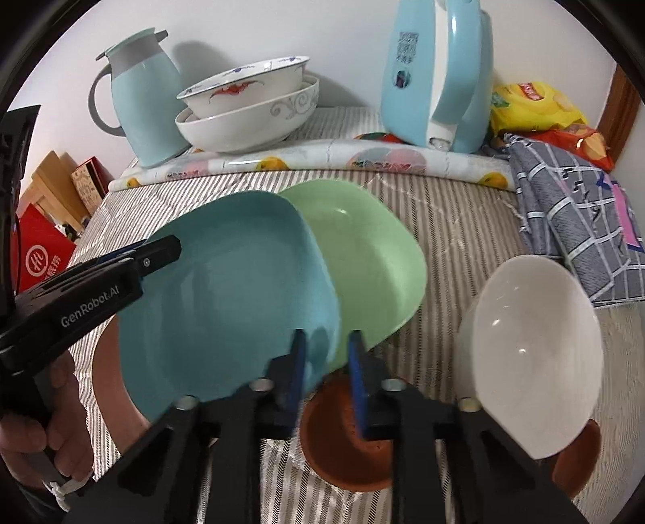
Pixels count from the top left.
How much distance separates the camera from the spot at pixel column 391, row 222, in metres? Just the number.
0.177

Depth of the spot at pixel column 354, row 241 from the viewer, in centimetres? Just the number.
20.3

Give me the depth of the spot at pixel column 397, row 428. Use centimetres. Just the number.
6.0

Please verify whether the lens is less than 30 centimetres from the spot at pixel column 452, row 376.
Yes

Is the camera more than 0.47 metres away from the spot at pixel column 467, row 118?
No

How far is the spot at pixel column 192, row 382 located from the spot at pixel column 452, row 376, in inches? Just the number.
6.8

